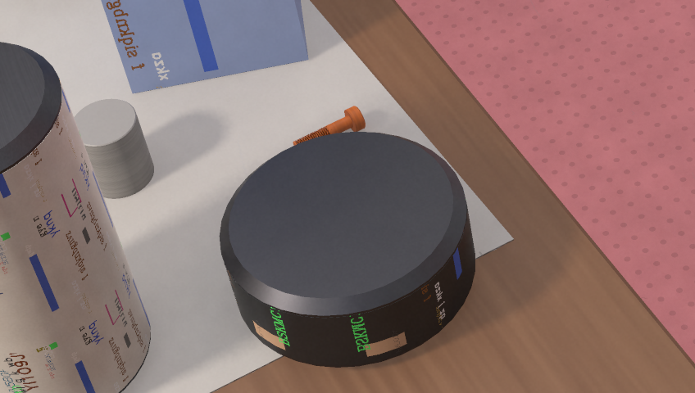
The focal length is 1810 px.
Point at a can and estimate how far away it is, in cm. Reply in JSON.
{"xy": [349, 249], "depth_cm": 60.0}
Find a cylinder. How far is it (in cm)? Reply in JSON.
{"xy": [115, 147], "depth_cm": 66.7}
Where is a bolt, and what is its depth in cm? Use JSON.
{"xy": [339, 125], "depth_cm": 68.4}
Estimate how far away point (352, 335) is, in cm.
59.3
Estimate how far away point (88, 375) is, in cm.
59.8
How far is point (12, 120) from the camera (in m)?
0.538
